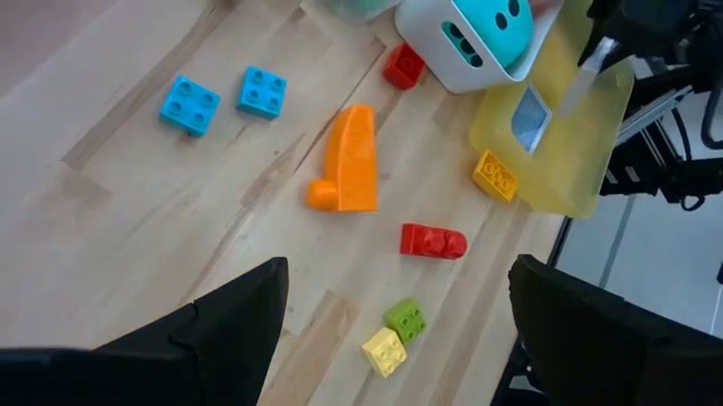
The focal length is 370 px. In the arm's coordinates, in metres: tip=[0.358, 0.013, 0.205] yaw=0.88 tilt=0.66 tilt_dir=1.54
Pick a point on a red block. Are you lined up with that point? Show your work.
Red block: at (427, 241)
Going straight down, the gripper lands at: (238, 238)
Offset right in the picture: about 0.171 m
Offset up in the picture: about -0.008 m
Picture right, in the arm's axes = (cos(yaw), sin(yaw)) = (cos(0.88), sin(0.88)) = (0.637, 0.771)
Picture up, in the arm's axes = (-sin(yaw), cos(yaw)) = (-0.771, 0.637)
Move = offset right * picture right + offset up * picture up = 0.171 * (0.637, 0.771) + (-0.008) * (-0.771, 0.637) = (0.115, 0.127) m
Goal = tip + move = (0.358, 0.013) + (0.115, 0.127) = (0.473, 0.140) m
Distance to move = sqrt(0.115^2 + 0.127^2) = 0.171 m
Lined up (within 0.02 m)? 0.171 >= 0.02, so no
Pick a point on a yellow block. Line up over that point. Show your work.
Yellow block: at (385, 353)
Going straight down, the gripper lands at: (238, 238)
Offset right in the picture: about 0.131 m
Offset up in the picture: about -0.113 m
Picture right, in the arm's axes = (cos(yaw), sin(yaw)) = (cos(0.88), sin(0.88)) = (0.637, 0.771)
Picture up, in the arm's axes = (-sin(yaw), cos(yaw)) = (-0.771, 0.637)
Move = offset right * picture right + offset up * picture up = 0.131 * (0.637, 0.771) + (-0.113) * (-0.771, 0.637) = (0.171, 0.029) m
Goal = tip + move = (0.358, 0.013) + (0.171, 0.029) = (0.529, 0.042) m
Distance to move = sqrt(0.171^2 + 0.029^2) = 0.173 m
Lined up to begin with (within 0.02 m)? 0.173 >= 0.02, so no
